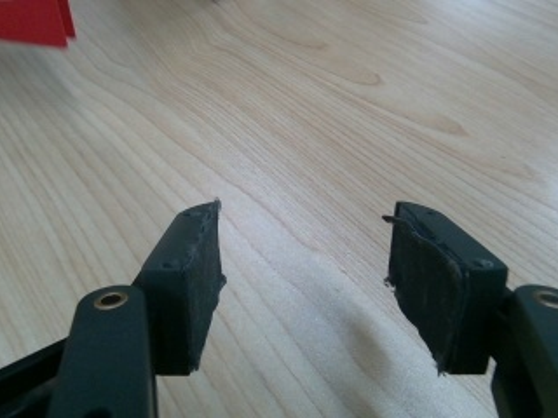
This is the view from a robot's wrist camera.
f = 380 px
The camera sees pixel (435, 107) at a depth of 7.4 in.
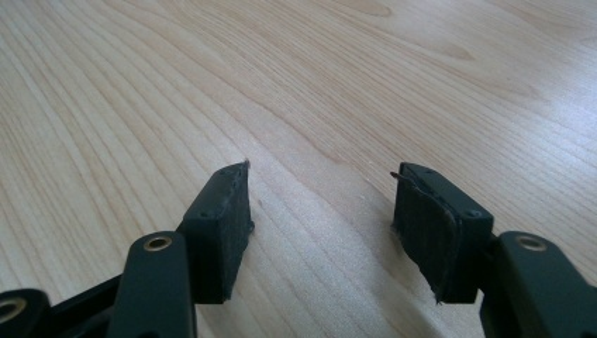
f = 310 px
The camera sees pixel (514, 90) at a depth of 5.6 in.
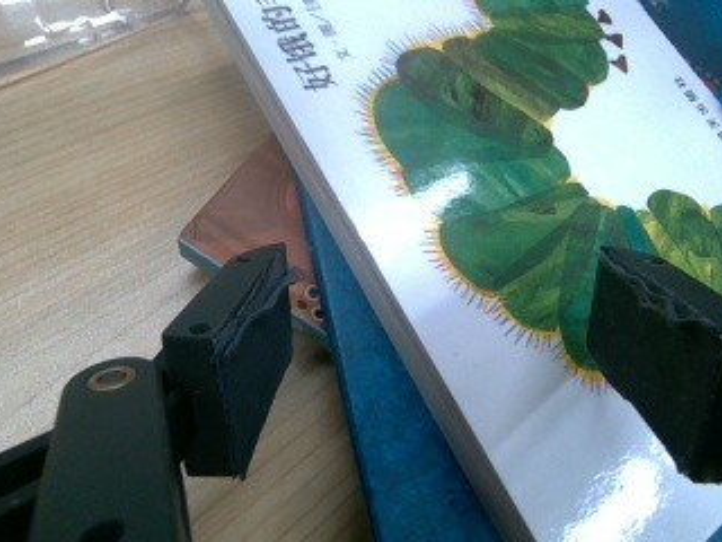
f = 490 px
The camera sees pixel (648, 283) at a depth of 3.0 in.
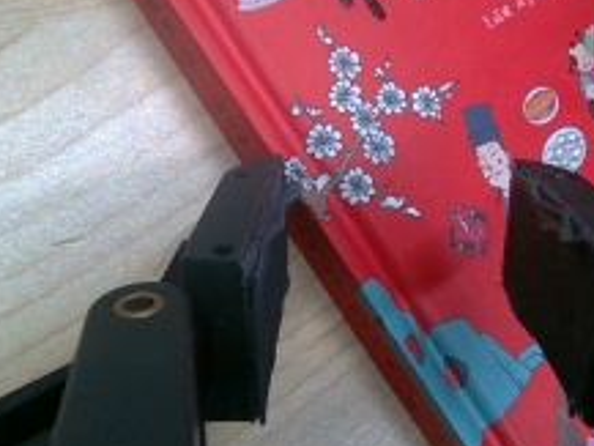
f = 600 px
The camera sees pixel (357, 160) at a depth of 4.4 in.
